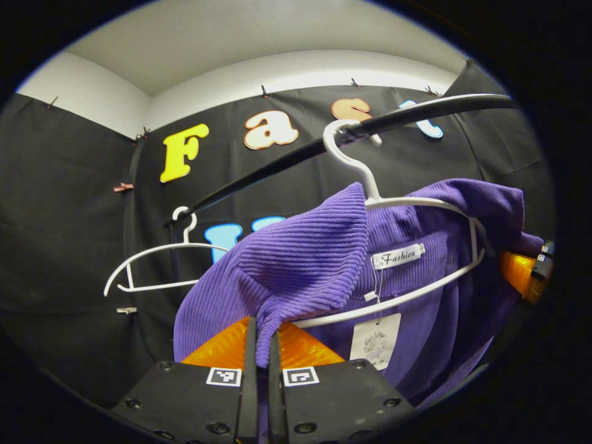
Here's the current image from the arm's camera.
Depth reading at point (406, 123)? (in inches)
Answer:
5.5
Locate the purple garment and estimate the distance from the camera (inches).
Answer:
(298, 259), 4.7in
